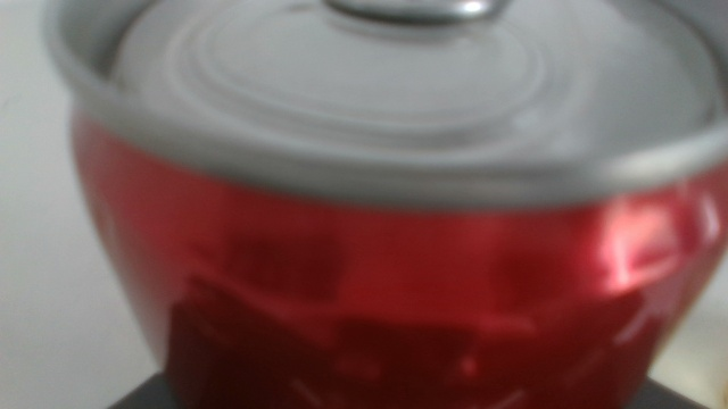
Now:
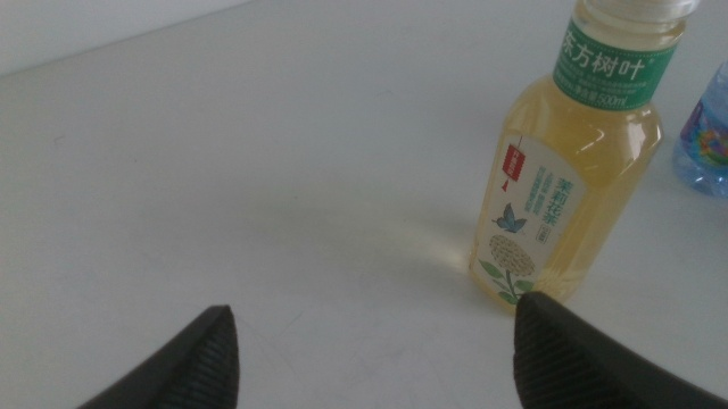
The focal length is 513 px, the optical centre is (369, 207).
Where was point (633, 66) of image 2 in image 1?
out of view
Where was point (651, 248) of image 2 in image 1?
out of view
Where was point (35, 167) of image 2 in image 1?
out of view
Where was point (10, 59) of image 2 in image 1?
out of view
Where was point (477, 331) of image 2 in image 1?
out of view
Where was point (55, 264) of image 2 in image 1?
out of view
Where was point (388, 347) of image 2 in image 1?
out of view
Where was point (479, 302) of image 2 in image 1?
out of view
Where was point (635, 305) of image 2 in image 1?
out of view
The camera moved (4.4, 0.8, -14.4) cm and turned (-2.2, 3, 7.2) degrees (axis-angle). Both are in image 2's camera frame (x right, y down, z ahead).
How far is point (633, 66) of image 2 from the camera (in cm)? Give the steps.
Same point in image 1: out of view, so can't triangulate
Depth by eye ≈ 18.0 cm
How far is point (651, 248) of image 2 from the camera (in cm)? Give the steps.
Same point in image 1: out of view, so can't triangulate
Depth by eye ≈ 33.8 cm
